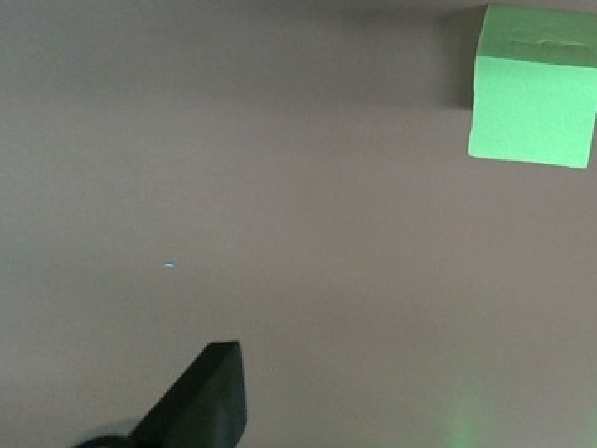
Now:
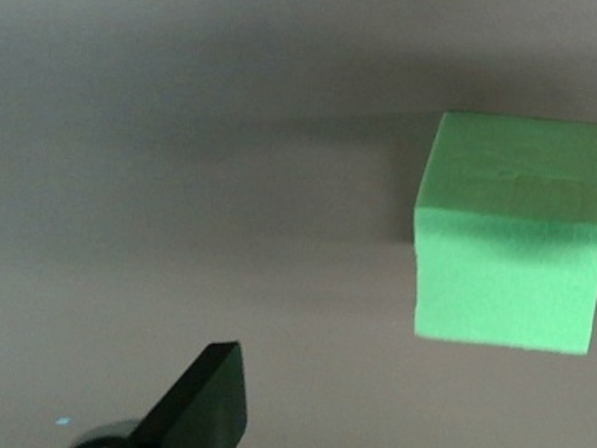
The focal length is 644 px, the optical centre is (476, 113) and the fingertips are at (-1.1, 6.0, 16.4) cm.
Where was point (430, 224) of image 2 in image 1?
[485, 68]
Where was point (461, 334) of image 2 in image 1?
[501, 153]
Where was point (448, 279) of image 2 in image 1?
[494, 110]
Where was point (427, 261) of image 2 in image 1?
[480, 96]
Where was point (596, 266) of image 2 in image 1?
[594, 99]
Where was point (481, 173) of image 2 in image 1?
[518, 39]
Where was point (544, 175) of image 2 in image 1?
[561, 42]
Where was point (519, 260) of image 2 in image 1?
[543, 95]
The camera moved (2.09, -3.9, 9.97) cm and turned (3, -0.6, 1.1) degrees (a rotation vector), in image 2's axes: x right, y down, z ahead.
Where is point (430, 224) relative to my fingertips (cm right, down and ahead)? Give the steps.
Same point in image 1: (485, 68)
Lens distortion: small
Without the rotation = (485, 68) rotated by (-3, 0.6, -1.1) degrees = (491, 102)
Disparity in y = 102 − 224 = -122 px
Pixels from centre = 102 − 113 = -11 px
Depth = (focal length × move down − pixels from centre × move ahead) / disparity = (644 × (-3.9) − (-11) × 9.97) / (-122) = (-2511.6 − (-109.67)) / (-122) = -2401.93 / (-122) = 19.7 cm
Right of the camera = (x − centre x) × depth / focal length = (430 − 476) × 19.7 / 644 = -1.4 cm
Down from the camera = (y − centre y) × depth / focal length = (224 − 113) × 19.7 / 644 = 3.4 cm
From the fingertips = (right, down, depth) − fingertips = (-1.4, 3.4, 19.7) − (-1.1, 6.0, 16.4) = (-0.3, -2.6, 3.3) cm
Between the fingers? no
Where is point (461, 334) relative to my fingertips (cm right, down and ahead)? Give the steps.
Same point in image 1: (501, 153)
Lens distortion: small
Without the rotation = (501, 153) rotated by (-3, 0.6, -1.1) degrees = (509, 186)
Disparity in y = 186 − 334 = -148 px
Pixels from centre = 186 − 113 = 73 px
Depth = (focal length × move down − pixels from centre × move ahead) / disparity = (644 × (-3.9) − 73 × 9.97) / (-148) = (-2511.6 − 727.81) / (-148) = -3239.41 / (-148) = 21.9 cm
Right of the camera = (x − centre x) × depth / focal length = (461 − 476) × 21.9 / 644 = -0.5 cm
Down from the camera = (y − centre y) × depth / focal length = (334 − 113) × 21.9 / 644 = 7.5 cm
From the fingertips = (right, down, depth) − fingertips = (-0.5, 7.5, 21.9) − (-1.1, 6.0, 16.4) = (0.6, 1.5, 5.5) cm
Between the fingers? no
